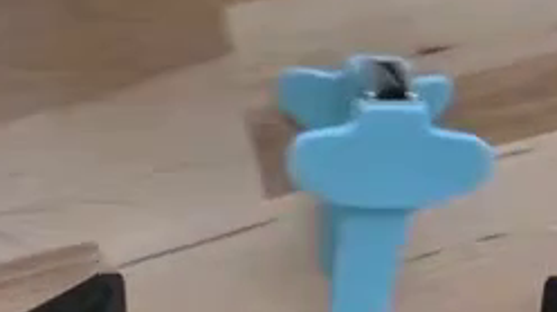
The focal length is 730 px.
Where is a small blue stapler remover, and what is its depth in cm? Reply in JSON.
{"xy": [371, 178], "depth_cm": 13.5}
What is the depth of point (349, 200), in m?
0.138
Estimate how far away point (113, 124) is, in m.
0.154
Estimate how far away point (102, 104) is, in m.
0.152
